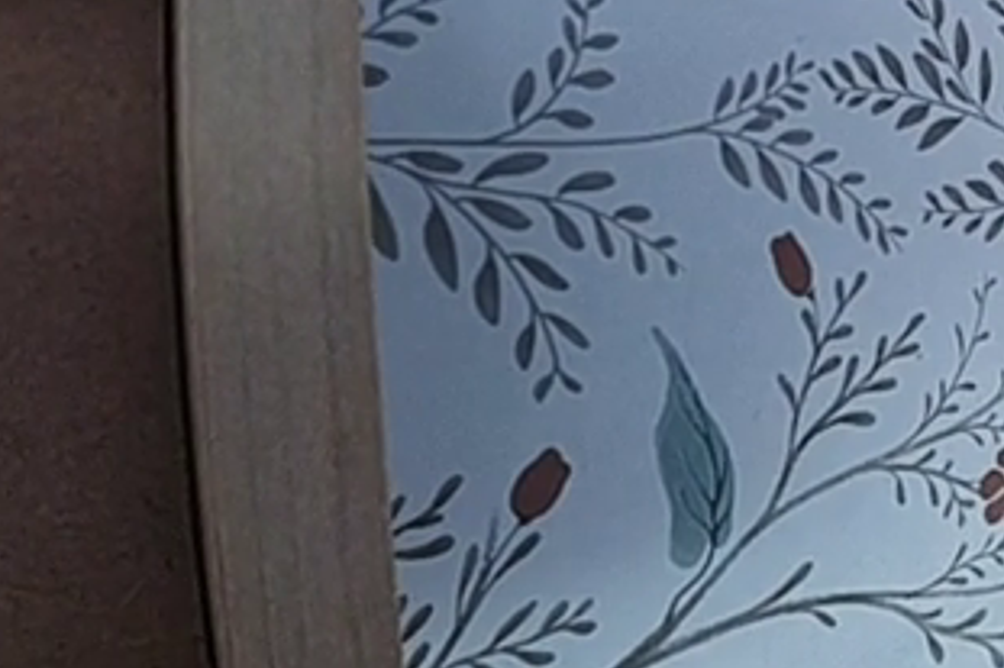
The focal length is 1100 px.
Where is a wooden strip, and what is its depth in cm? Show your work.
Location: (279, 314)
Opposite edges: (193, 415), (380, 402)
Apparent span = √((380 − 193)² + (415 − 402)²) = 187 px
True span ≈ 1.8 cm
Depth = focal length × true span ÷ apparent span = 1100 × 1.8 ÷ 187 = 10.6 cm
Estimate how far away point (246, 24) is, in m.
0.100
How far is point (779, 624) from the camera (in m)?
0.153
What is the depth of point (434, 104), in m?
0.136
